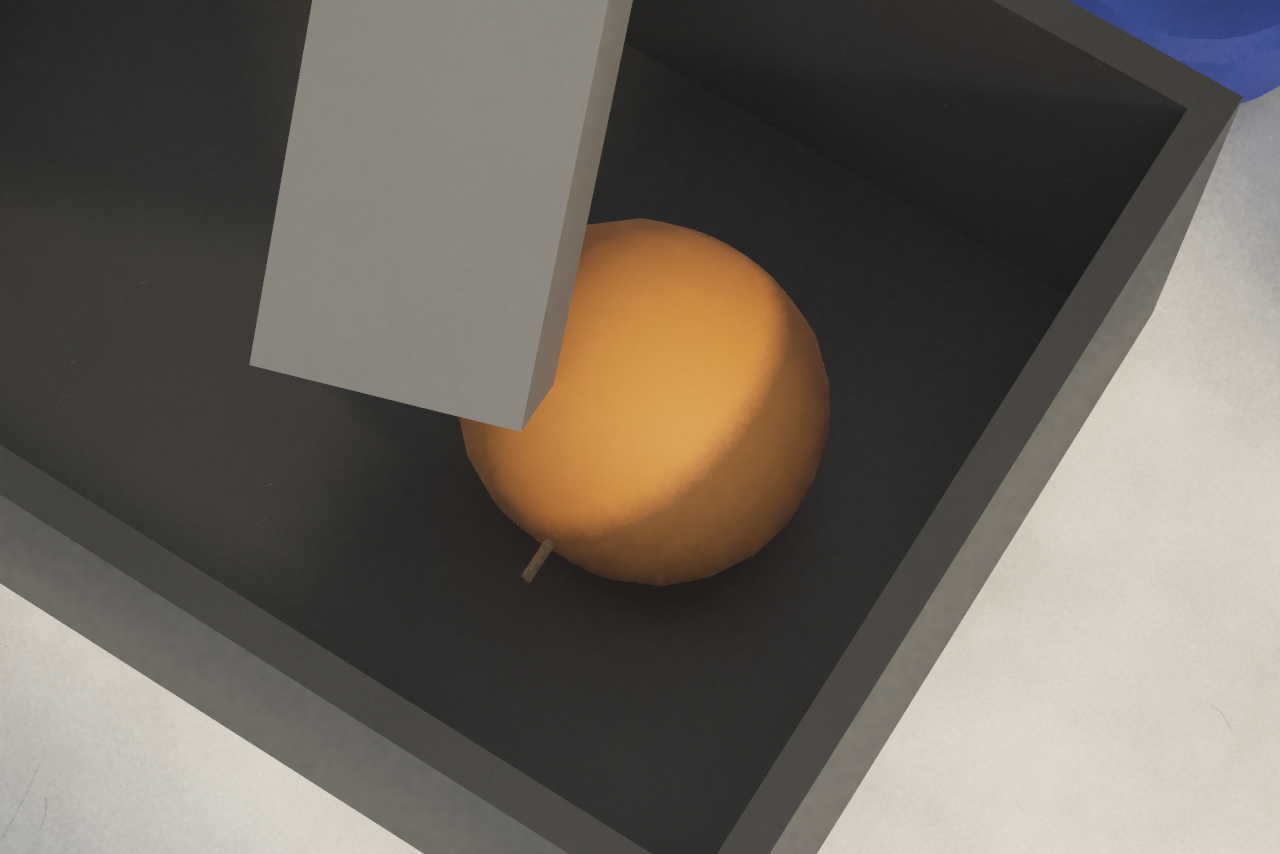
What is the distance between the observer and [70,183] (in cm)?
72.7

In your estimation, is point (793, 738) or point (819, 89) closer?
point (793, 738)

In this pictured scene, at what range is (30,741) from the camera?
68.5cm

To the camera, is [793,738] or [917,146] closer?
[793,738]

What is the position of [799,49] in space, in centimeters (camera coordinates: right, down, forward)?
(3.6, -8.5, 68.3)

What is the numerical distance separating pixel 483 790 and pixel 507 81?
0.440 ft

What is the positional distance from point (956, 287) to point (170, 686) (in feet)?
0.675

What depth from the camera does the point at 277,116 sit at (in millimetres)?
732

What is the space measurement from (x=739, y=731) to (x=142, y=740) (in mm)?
135

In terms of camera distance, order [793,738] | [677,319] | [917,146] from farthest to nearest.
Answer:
[917,146] → [677,319] → [793,738]

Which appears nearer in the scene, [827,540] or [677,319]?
[677,319]

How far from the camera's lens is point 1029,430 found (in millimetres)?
580

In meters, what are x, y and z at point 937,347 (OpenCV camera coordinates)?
(0.070, -0.019, 0.711)

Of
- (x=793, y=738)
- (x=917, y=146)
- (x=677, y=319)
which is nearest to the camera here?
(x=793, y=738)

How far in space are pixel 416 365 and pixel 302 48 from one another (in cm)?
17.0

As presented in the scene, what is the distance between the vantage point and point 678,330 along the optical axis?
62.6cm

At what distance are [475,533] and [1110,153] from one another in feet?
0.560

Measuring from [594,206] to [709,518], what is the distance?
0.117 m

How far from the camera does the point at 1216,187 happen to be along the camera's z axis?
72.7 centimetres

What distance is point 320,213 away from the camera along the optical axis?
588 mm

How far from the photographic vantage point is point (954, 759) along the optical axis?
2.237ft

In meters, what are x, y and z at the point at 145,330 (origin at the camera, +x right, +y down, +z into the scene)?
(-0.117, -0.023, 0.714)

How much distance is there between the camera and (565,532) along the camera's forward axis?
0.643 m
